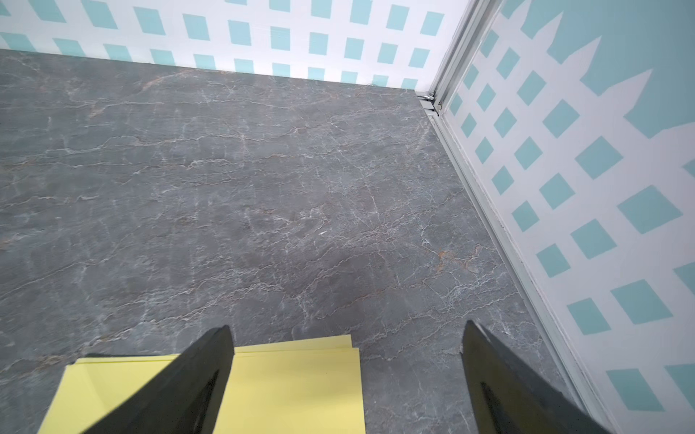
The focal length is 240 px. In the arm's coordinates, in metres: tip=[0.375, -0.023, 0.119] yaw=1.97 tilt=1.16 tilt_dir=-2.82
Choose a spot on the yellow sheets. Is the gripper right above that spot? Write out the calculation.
Yellow sheets: at (293, 386)
Spot straight below the gripper: (318, 383)
Error right in the image ~ -0.018 m
Error up in the image ~ -0.002 m
Image right, in the arm's axes = (cos(yaw), sin(yaw)) = (cos(1.97), sin(1.97)) = (-0.389, 0.921)
Image up, in the arm's axes = (-sin(yaw), cos(yaw)) = (-0.921, -0.389)
Move = error right * image right + error up * image up = -0.018 * (-0.389, 0.921) + (-0.002) * (-0.921, -0.389) = (0.009, -0.016) m
New position = tip + move = (0.375, -0.023) + (0.009, -0.016) = (0.384, -0.039) m
Distance to move = sqrt(0.009**2 + (-0.016)**2) = 0.018 m
Lined up (within 0.02 m)? 0.018 < 0.02, so yes
